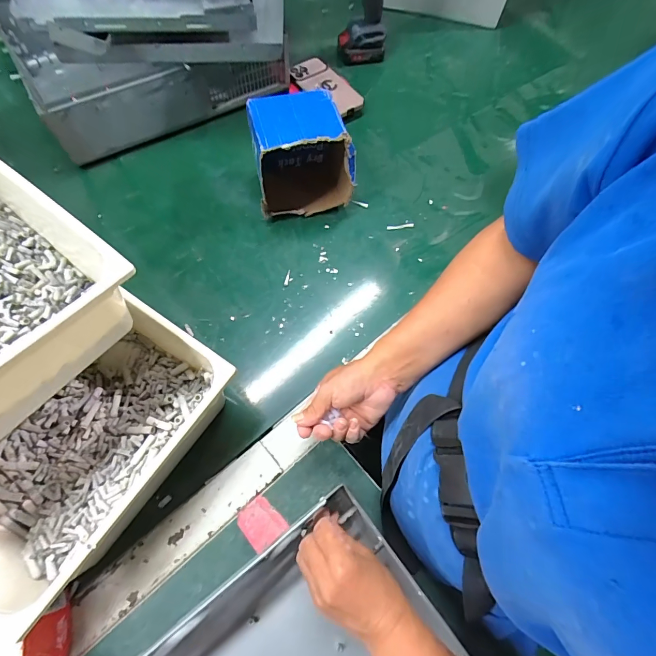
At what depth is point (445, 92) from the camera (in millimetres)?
707

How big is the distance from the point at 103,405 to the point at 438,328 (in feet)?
1.311

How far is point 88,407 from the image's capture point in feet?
1.453

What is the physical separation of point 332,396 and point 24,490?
13.66 inches

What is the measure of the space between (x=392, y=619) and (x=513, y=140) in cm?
75.0

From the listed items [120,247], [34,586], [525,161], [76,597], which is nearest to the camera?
[525,161]

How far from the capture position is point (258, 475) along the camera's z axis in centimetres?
44.6

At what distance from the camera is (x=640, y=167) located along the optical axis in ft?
0.569

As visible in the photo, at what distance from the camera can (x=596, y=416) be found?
0.543ft

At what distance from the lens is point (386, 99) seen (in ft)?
2.302

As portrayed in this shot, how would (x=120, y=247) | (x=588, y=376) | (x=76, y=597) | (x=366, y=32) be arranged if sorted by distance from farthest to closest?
(x=366, y=32) → (x=120, y=247) → (x=76, y=597) → (x=588, y=376)

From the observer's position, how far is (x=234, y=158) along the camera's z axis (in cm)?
63.6

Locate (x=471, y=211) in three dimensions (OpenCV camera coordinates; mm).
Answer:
(241, -196, 625)

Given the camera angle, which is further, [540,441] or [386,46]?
[386,46]

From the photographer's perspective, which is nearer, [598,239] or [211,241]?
[598,239]

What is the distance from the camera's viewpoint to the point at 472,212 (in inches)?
24.53

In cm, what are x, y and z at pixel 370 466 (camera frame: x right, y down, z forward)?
(5.8, 18.8, 50.2)

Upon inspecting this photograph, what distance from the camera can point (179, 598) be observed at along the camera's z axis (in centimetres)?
39.2

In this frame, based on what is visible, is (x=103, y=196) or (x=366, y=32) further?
(x=366, y=32)

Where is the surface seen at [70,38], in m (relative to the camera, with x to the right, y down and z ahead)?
(-0.347, -0.390, 0.500)

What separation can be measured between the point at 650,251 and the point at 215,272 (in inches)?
19.97

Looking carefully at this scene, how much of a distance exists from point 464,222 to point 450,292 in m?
0.312

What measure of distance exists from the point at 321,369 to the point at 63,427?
317 mm
